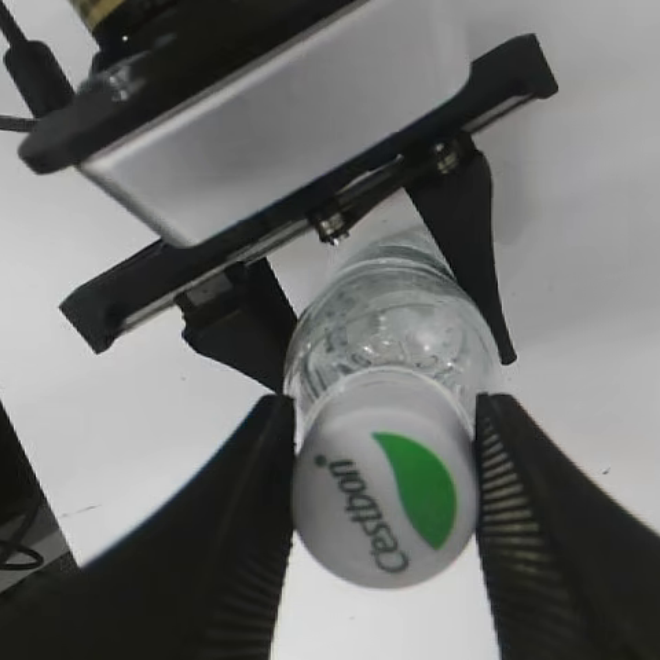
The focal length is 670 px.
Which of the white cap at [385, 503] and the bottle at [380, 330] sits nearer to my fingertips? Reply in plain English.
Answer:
It's the white cap that's closer.
